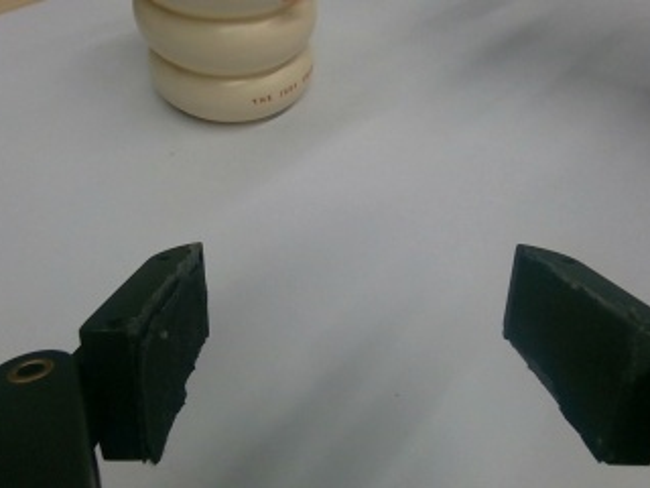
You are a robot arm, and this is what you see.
(1) In the actual world, the spot at (96, 194) is how far from the spot at (638, 350)? [meters] A rough figure will do.
Solution: Best guess: 0.24 m.
(2) How far from the spot at (523, 255) is the spot at (366, 367)? [meters] A rough figure will do.
Solution: Estimated: 0.11 m.
(3) How far is it from the spot at (612, 230) over to the spot at (92, 133)? [meters] A rough figure will do.
Solution: It comes to 0.30 m.
(4) Depth reading at the spot at (96, 194)? [meters] A rough figure will do.
Solution: That's 0.23 m.
(5) Where along the depth axis is the spot at (638, 350), counting from the camera? [meters] A rough figure will do.
Solution: Roughly 0.07 m.
(6) is the spot at (612, 230) nearer to camera compared to the spot at (366, 367)
Yes or no?
Solution: no
